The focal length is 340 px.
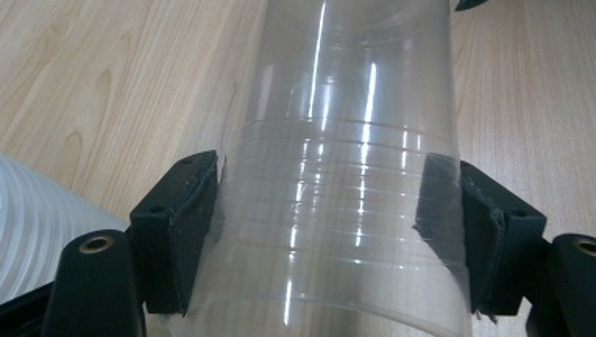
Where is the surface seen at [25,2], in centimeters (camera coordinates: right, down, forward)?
(-22.7, -13.8, 27.2)

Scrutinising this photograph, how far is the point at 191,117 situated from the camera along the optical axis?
0.206m

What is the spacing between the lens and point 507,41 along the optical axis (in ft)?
0.692

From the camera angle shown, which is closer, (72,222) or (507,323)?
(72,222)

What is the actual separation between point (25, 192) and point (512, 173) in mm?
205

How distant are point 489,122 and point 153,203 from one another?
18.1 cm

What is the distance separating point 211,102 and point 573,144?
20.2 centimetres

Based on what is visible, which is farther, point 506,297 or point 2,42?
point 2,42

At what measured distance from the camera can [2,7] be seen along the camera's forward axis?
272mm

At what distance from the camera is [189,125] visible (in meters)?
0.203

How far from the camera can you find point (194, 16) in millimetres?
246

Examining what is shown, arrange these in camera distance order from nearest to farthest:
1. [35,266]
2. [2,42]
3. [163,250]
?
[163,250], [35,266], [2,42]

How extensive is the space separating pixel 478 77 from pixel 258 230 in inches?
7.29

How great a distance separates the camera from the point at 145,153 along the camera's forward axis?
0.647ft

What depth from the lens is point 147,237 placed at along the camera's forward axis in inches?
2.72

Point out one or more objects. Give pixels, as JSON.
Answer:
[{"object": "clear plastic cup", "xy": [340, 189]}]

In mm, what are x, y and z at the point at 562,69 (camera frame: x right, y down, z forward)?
(153, -58, 199)

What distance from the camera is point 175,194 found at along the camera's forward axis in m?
0.076
